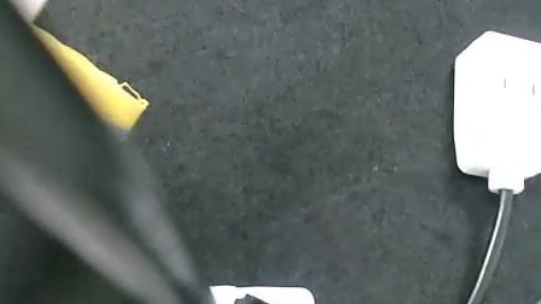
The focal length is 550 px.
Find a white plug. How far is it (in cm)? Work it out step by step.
Pixel: (502, 76)
Edges: (504, 34), (504, 188)
Apparent span = 188 − 34 = 154 px
Actual span ≈ 5.4 cm
Distance from the camera = focal length × actual span / apparent span = 550 × 5.4 / 154 = 19.3 cm
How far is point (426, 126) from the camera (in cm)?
20.6
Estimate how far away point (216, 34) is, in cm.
19.6
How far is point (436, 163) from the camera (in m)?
0.204
